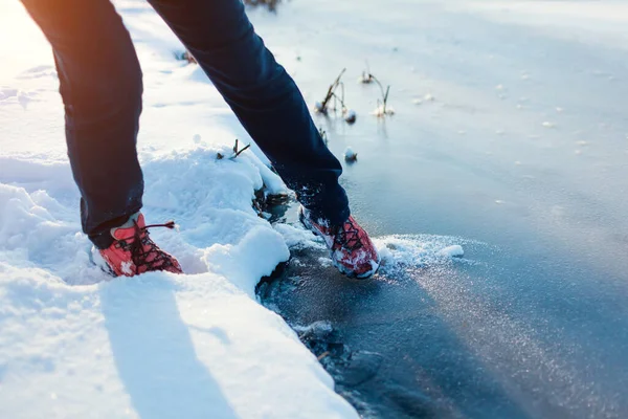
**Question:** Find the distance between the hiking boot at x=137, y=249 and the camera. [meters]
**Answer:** 2.52

